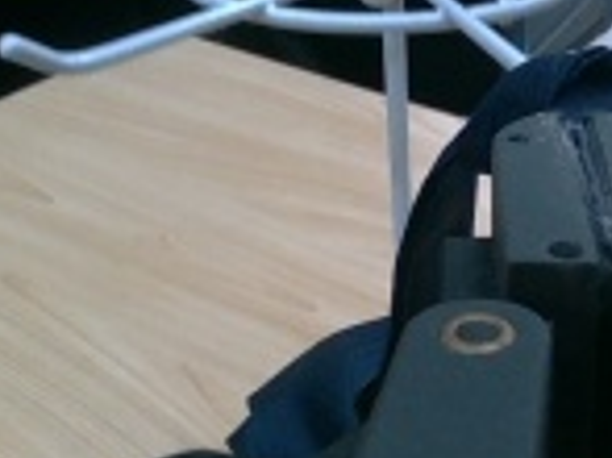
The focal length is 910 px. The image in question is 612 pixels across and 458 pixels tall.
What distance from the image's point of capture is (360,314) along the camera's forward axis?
0.418 m

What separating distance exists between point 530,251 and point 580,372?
0.039 ft

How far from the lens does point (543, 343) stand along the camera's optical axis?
6.8 cm

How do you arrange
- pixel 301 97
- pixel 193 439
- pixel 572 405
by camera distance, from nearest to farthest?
1. pixel 572 405
2. pixel 193 439
3. pixel 301 97

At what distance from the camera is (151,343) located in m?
0.421

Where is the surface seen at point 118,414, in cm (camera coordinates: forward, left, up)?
(38.8, 7.0, -7.2)

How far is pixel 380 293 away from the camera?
0.429 meters

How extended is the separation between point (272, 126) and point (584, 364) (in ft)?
1.624

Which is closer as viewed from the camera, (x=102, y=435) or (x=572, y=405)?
(x=572, y=405)

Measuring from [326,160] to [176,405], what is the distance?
0.190 meters

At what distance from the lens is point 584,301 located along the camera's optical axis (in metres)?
0.077

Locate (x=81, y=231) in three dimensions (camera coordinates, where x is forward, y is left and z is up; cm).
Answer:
(49.5, 11.0, 0.0)

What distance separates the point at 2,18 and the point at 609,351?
134.3 cm

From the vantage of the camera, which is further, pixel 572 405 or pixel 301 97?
pixel 301 97

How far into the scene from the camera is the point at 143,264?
1.535 feet

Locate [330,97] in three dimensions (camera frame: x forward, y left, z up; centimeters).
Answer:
(59.2, -1.7, 8.5)

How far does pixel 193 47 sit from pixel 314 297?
0.990ft

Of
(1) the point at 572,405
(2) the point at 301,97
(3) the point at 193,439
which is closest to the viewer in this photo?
(1) the point at 572,405

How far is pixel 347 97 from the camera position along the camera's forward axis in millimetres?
590

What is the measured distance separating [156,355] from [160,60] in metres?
0.301

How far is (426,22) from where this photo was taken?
179mm

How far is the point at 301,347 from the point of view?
0.405m
